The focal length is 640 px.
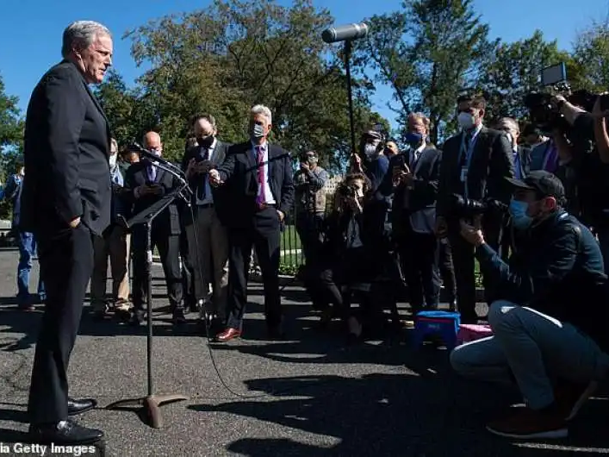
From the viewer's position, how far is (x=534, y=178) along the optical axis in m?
3.93

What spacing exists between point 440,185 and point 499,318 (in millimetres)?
2426

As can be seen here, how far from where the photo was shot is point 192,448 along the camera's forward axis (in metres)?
3.39

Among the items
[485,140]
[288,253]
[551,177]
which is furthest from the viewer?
[288,253]

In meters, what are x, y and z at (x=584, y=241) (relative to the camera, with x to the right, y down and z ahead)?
(1.63, 0.08, 3.80)

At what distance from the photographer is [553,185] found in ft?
12.6

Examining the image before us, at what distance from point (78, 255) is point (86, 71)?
1.10 meters

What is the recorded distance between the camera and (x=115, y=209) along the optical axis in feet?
24.2

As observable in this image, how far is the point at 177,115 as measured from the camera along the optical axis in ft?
90.9

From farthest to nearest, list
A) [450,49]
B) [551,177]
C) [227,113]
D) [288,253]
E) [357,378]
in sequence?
[450,49]
[227,113]
[288,253]
[357,378]
[551,177]

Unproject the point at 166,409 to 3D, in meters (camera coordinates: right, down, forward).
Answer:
(-0.87, 1.13, 4.03)

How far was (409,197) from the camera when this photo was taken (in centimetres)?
654

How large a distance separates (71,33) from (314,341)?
137 inches

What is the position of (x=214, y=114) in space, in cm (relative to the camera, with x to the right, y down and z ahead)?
(-385, -490, 2758)

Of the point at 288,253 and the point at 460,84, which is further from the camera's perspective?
the point at 460,84

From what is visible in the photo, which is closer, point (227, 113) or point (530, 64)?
point (227, 113)

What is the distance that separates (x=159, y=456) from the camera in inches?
130

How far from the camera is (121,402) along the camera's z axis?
405 centimetres

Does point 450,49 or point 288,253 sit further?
point 450,49

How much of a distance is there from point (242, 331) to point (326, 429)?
2.89 meters

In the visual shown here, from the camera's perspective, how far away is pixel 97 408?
4.05 metres

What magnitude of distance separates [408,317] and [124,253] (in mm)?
3360

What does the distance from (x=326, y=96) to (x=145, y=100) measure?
11677mm
